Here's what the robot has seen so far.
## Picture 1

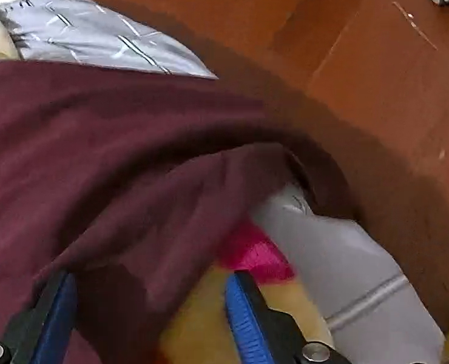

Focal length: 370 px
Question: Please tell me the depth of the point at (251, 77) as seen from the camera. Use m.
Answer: 0.738 meters

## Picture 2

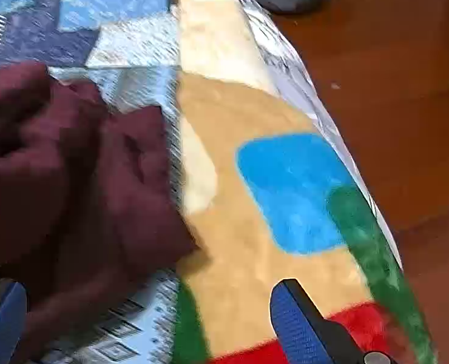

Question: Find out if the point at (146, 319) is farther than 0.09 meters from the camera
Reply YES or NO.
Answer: YES

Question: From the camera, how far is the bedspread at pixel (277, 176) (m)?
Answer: 0.279 meters

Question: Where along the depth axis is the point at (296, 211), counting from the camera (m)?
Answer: 0.260 meters

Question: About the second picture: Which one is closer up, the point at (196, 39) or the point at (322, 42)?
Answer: the point at (196, 39)

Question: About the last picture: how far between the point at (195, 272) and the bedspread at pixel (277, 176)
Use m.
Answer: 0.097 meters

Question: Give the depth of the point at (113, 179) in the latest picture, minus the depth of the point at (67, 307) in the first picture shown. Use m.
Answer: 0.109 meters

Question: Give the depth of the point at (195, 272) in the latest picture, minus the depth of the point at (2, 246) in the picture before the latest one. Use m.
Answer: 0.110 meters

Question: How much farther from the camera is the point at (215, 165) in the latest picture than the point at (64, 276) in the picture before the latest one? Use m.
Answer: 0.186 meters

